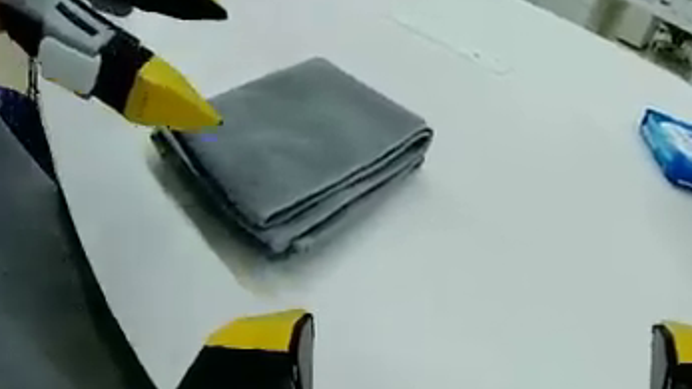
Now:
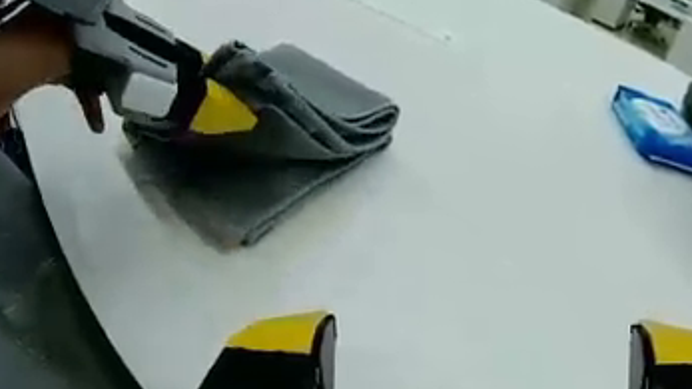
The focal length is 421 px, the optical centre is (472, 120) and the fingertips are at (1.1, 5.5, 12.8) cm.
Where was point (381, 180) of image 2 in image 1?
[414, 199]
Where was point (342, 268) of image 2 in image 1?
[372, 283]
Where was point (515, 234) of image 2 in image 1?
[544, 255]
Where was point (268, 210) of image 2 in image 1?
[298, 225]
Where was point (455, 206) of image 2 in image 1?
[487, 227]
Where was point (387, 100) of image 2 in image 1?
[421, 121]
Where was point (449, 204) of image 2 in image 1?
[481, 224]
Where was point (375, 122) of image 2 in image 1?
[409, 144]
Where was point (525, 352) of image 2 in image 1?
[547, 367]
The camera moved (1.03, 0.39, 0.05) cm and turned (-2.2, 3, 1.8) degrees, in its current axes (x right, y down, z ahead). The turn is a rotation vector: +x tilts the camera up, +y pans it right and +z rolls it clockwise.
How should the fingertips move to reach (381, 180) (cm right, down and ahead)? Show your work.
Same point in image 1: (414, 199)
Lens distortion: small
With the camera's turn undone = (414, 199) rotated by (2.2, -3, -1.8) degrees = (394, 185)
Shift in x = 394 - 381 = 13 px
Pixels from centre = 394 - 472 = -78 px
Depth = (focal length × move right - pixels from centre × move ahead) / shift = (421 × 1.03 - (-78) × 0.05) / 13 = (433.63 - (-3.9)) / 13 = 437.53 / 13 = 33.7 cm
Right of the camera ≈ -7.4 cm
Down from the camera ≈ 4.9 cm
Offset = (right, down, depth) - fingertips = (-7.4, 4.9, 33.7) - (1.1, 5.5, 12.8) = (-8.5, -0.6, 20.9) cm
Would closing now pinch that exact spot? no
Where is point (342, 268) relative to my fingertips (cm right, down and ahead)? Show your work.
Same point in image 1: (372, 283)
Lens distortion: too large to triangulate
Estimated depth ≈ 25.8 cm
Right of the camera ≈ -8.7 cm
Down from the camera ≈ 9.8 cm
Offset = (right, down, depth) - fingertips = (-8.7, 9.8, 25.8) - (1.1, 5.5, 12.8) = (-9.8, 4.3, 13.0) cm
Would closing now pinch that exact spot? no
